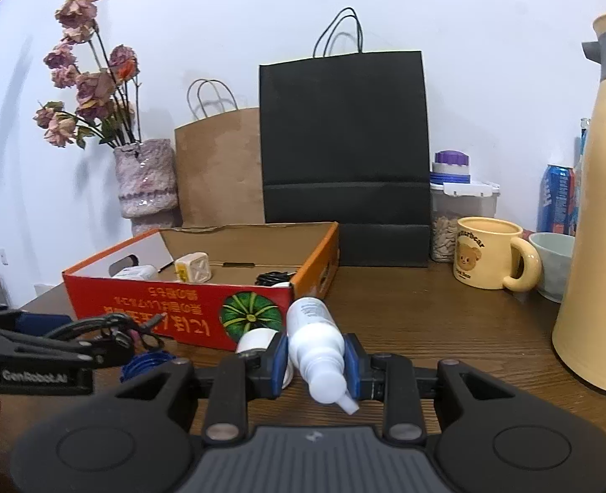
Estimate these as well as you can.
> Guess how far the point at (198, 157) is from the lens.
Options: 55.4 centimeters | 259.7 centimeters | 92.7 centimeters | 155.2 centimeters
55.4 centimeters
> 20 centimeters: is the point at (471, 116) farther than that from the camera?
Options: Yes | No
Yes
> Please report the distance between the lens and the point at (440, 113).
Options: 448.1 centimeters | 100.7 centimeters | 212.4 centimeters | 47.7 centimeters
47.7 centimeters
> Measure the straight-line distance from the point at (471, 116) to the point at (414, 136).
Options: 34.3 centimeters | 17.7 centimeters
17.7 centimeters
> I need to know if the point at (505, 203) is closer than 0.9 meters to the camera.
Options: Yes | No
Yes
